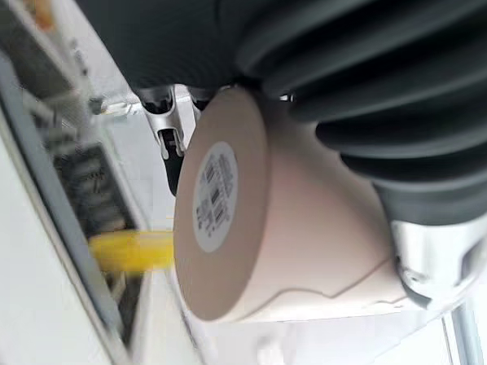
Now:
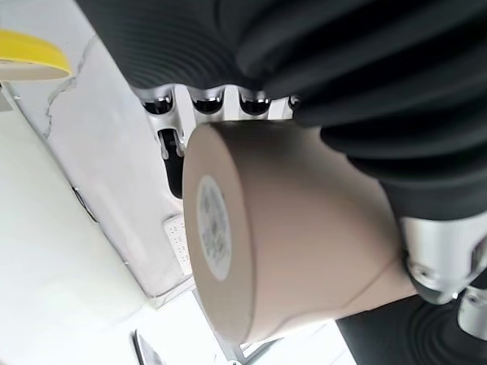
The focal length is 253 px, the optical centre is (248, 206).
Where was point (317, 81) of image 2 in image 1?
on the gripper
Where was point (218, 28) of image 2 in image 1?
on the gripper
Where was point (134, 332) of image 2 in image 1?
out of view
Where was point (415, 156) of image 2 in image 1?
on the gripper
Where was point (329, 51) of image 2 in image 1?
on the gripper
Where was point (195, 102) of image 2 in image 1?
on the gripper
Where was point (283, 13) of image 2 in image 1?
on the gripper
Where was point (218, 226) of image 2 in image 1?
moved
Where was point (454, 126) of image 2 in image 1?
on the gripper
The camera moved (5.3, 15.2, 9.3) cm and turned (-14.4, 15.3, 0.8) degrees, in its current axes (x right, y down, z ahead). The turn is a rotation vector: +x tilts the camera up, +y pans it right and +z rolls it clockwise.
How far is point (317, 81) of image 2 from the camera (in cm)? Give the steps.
Same point in image 1: it moves with the camera, so can't triangulate
Depth ≈ 5.7 cm
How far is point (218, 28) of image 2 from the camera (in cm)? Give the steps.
Same point in image 1: it moves with the camera, so can't triangulate
Depth ≈ 5.7 cm
